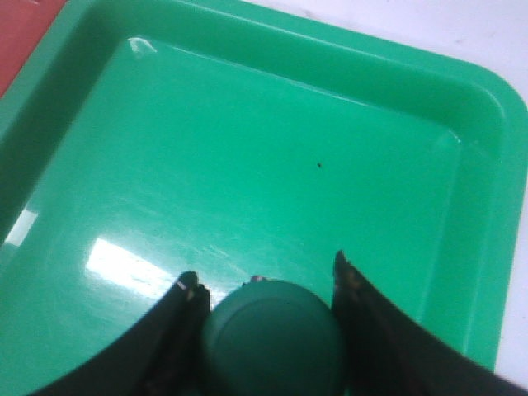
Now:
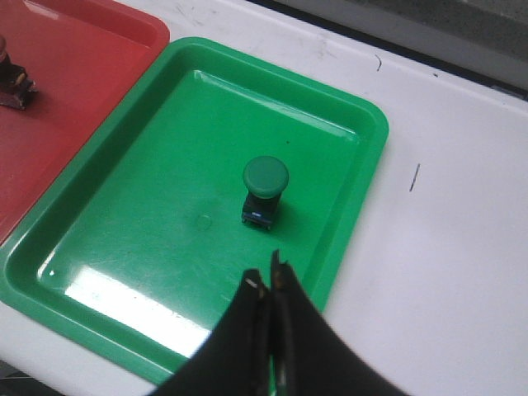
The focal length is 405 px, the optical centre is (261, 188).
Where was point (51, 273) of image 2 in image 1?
out of view
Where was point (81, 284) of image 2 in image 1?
out of view
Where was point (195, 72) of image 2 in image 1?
[133, 41]
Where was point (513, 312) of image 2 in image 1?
out of view
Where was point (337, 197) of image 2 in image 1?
[431, 279]
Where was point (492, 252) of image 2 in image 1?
out of view
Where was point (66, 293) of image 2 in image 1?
out of view
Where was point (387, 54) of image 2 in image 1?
out of view
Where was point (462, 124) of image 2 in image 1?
out of view
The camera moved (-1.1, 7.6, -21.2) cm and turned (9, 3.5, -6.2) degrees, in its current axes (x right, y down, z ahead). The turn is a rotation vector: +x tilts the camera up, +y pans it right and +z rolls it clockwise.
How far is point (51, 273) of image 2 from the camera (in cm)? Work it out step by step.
Match in image 1: out of view, so can't triangulate
Depth ~ 35.0 cm
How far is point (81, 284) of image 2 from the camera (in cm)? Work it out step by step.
Match in image 1: out of view, so can't triangulate
Depth ~ 34.8 cm
